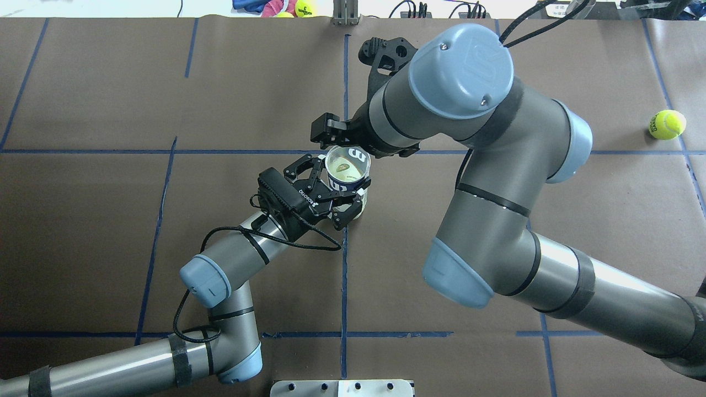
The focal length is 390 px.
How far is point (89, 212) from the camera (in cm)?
83.5
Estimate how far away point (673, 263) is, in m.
0.817
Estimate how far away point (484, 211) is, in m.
0.363
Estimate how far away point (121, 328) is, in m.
0.758
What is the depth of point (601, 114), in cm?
93.7
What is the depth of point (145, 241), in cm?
81.8
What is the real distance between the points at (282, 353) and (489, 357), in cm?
39.7
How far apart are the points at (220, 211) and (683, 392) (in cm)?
98.4
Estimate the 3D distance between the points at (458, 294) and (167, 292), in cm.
64.1
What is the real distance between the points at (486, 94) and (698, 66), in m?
1.053
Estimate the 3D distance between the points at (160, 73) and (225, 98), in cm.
19.1
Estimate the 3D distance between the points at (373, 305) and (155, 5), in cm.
112.5
